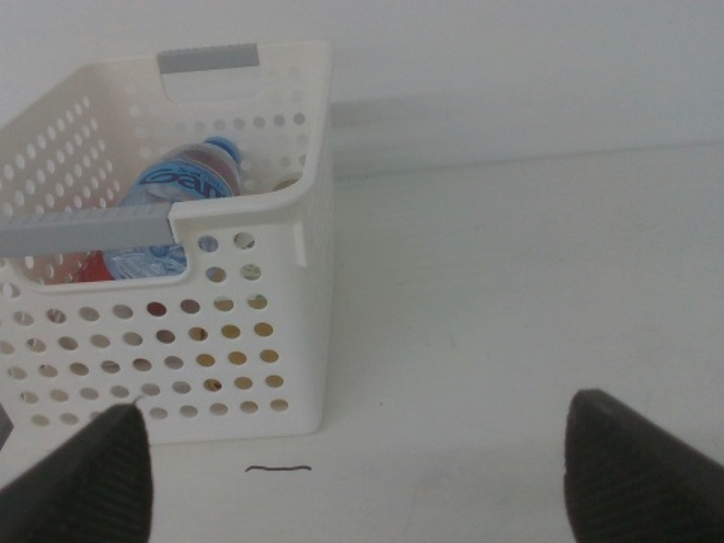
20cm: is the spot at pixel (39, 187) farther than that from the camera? yep
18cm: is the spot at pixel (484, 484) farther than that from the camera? yep
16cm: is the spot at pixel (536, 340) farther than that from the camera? yep
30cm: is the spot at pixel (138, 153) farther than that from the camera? yep
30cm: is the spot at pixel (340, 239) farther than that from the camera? yep
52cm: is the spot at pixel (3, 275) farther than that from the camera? nope
